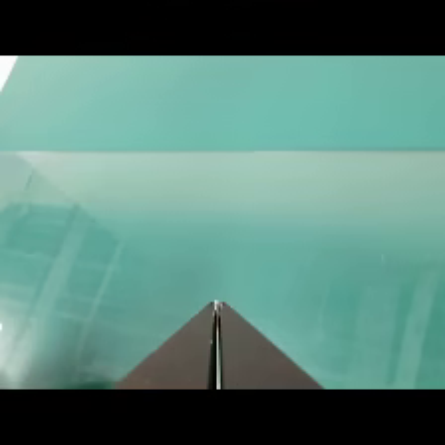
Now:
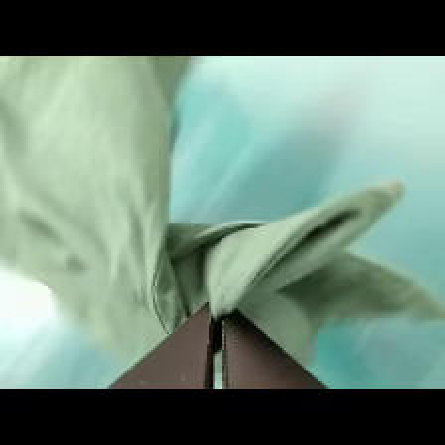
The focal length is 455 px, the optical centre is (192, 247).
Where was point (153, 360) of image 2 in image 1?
on the gripper
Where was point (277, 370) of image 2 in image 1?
on the gripper
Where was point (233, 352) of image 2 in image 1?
on the gripper
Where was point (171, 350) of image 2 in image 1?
on the gripper
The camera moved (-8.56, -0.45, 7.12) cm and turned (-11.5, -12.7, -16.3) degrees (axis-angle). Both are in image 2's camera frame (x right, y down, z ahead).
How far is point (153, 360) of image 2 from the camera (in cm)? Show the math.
In image 1: it moves with the camera, so can't triangulate
Depth by eye ≈ 11.8 cm
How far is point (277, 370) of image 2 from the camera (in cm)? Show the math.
In image 1: it moves with the camera, so can't triangulate
Depth by eye ≈ 11.1 cm
